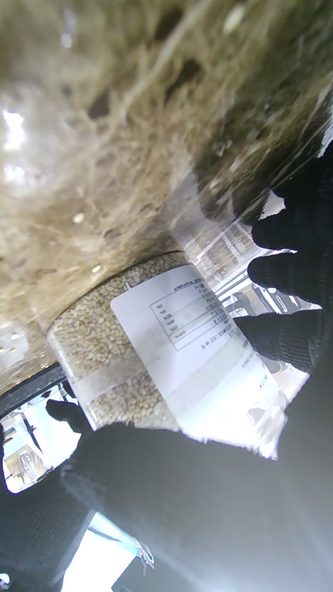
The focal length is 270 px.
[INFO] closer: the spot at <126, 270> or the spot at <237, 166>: spot at <237, 166>
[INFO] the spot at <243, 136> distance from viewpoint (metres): 0.07
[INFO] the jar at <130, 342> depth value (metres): 0.10
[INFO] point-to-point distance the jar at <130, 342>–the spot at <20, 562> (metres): 0.19
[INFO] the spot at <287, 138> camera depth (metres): 0.09
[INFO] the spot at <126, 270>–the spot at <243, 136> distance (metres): 0.06
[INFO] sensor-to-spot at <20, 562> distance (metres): 0.18
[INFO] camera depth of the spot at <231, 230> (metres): 0.13
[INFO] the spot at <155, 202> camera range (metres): 0.08
